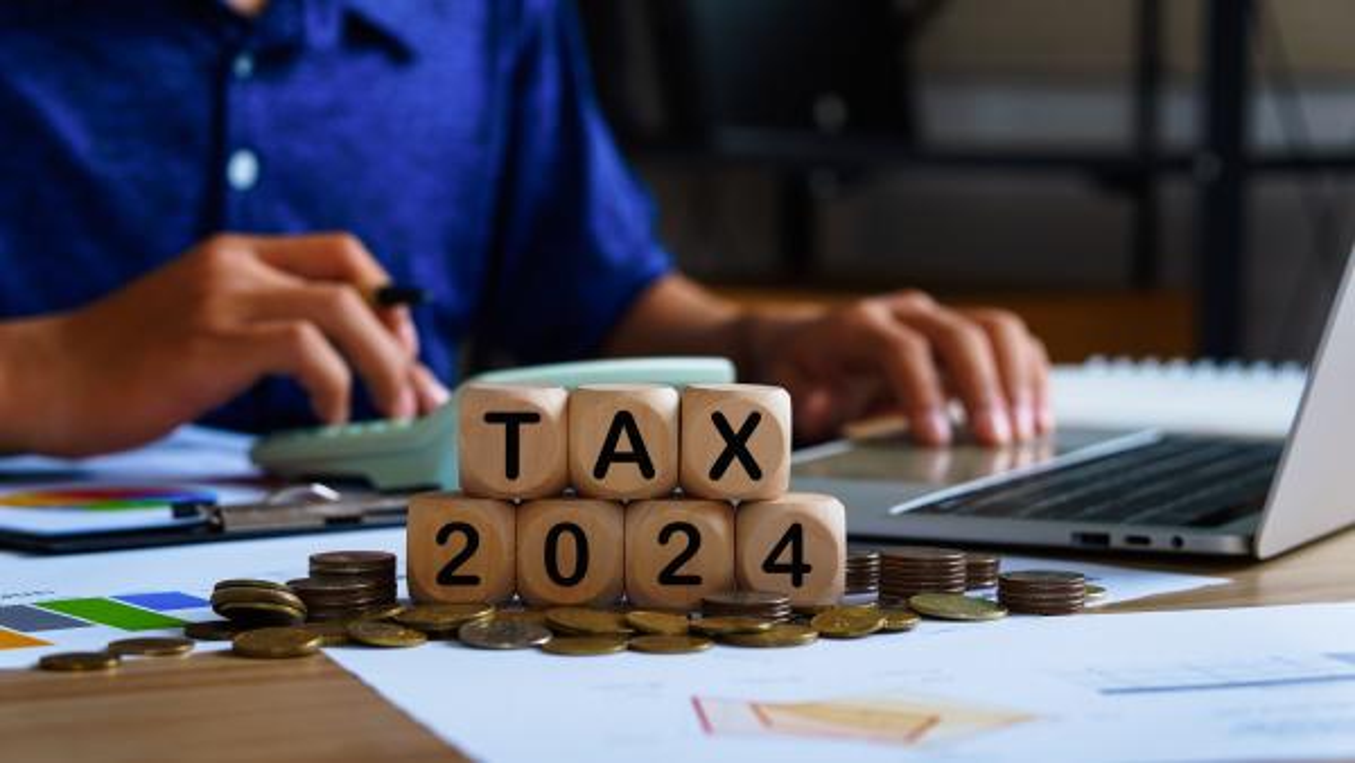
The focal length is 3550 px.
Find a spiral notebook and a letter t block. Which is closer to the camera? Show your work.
Spiral notebook: pixel (1179, 396), depth ≈ 154.5 cm
Letter t block: pixel (513, 441), depth ≈ 98.5 cm
Compare the depths: 98.5 < 154.5
Closer: letter t block
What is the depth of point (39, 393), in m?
1.34
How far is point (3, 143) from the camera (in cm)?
156.1
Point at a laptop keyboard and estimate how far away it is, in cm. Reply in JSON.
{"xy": [1134, 488], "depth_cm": 119.2}
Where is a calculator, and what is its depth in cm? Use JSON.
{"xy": [436, 430], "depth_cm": 123.9}
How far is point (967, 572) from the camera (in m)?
1.02
